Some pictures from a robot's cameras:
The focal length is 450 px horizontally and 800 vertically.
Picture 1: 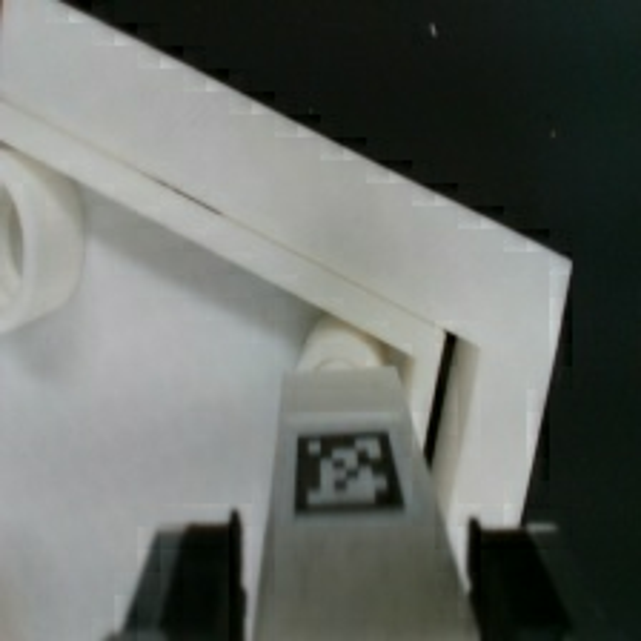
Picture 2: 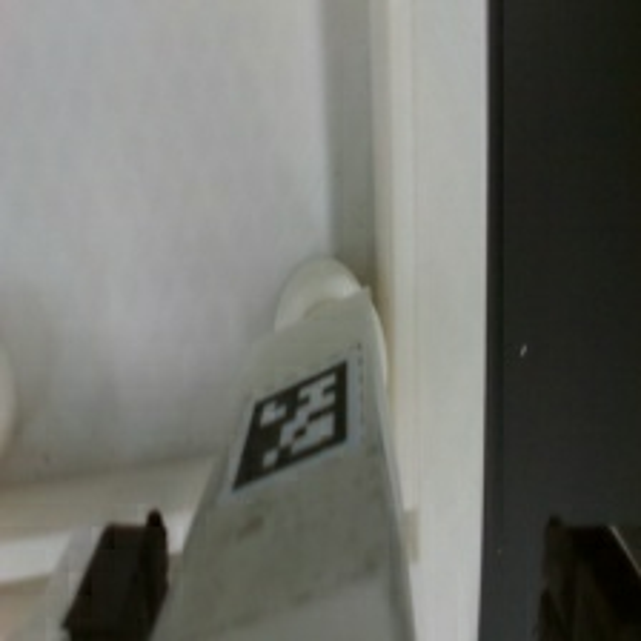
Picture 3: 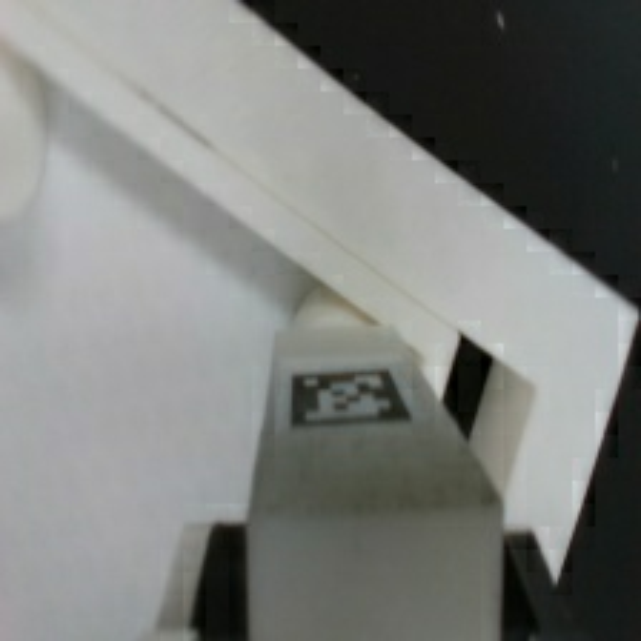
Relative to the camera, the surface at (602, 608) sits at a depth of 6.1 inches.
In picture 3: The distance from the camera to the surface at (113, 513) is 6.1 inches.
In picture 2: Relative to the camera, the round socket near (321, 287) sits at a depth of 5.4 inches.
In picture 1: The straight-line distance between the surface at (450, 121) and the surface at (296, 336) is 2.6 inches.
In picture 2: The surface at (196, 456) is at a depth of 6.0 inches.
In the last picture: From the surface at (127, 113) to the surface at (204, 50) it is 0.8 inches.
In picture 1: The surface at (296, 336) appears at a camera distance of 6.3 inches.
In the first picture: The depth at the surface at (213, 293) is 6.4 inches.
